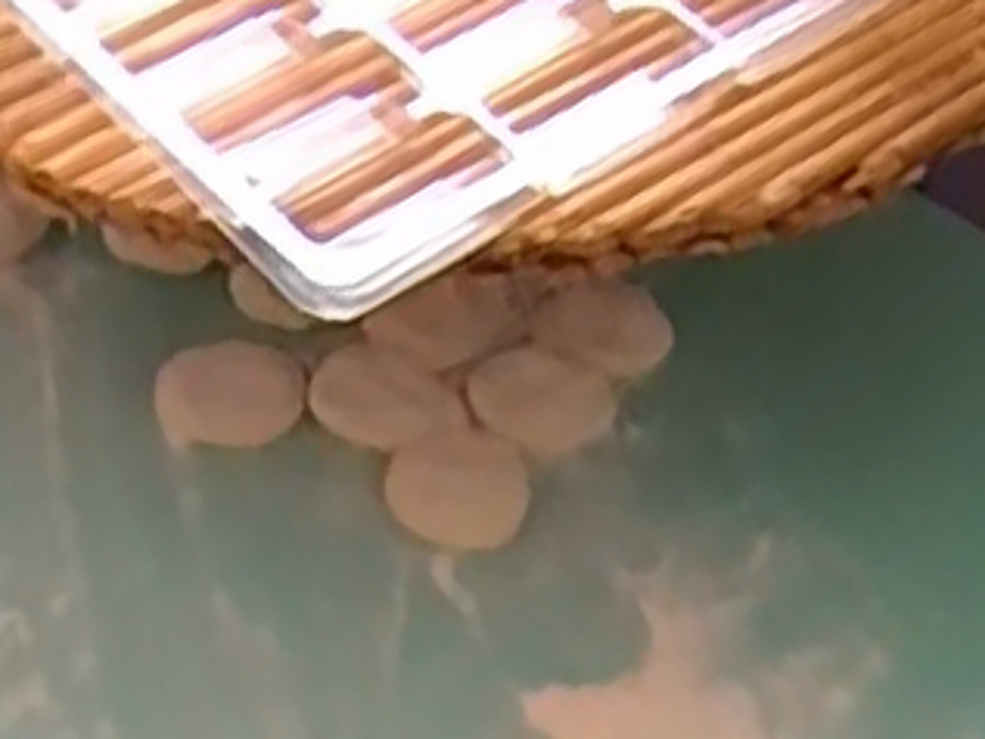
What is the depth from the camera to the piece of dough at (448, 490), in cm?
52.2
